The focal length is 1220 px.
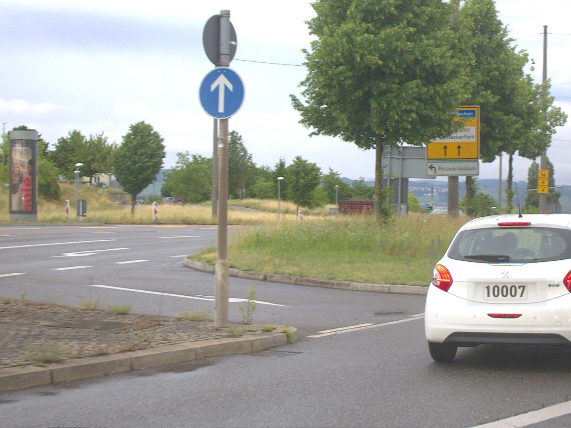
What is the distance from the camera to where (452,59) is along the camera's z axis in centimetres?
3418

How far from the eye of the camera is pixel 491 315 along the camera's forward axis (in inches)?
427

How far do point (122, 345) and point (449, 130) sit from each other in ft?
76.9

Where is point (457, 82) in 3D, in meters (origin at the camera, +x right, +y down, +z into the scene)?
(4.92, -3.73, 34.87)

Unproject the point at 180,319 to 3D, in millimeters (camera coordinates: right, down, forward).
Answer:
(-1332, 1321, 15462)

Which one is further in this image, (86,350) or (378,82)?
(378,82)

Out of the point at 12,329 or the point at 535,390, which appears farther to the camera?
the point at 12,329

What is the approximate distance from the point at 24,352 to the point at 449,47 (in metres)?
25.2

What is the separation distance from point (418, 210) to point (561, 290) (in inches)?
1085

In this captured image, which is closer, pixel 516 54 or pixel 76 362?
pixel 76 362

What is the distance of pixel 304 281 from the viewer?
77.8ft

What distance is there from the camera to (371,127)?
116 feet

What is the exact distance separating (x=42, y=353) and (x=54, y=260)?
55.6 feet

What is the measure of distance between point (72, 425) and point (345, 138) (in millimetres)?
28222

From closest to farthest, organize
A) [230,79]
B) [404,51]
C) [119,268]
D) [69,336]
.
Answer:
[69,336] < [230,79] < [119,268] < [404,51]

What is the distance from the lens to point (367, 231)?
1321 inches

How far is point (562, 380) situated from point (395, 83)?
2365 cm

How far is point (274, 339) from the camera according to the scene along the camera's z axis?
43.8 feet

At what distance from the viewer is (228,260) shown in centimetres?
2726

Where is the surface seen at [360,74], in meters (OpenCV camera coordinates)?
(2.07, -3.80, 33.57)

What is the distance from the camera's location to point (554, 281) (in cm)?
1079

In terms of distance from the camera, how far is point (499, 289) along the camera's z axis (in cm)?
1089

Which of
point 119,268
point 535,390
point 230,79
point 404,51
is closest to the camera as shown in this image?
point 535,390
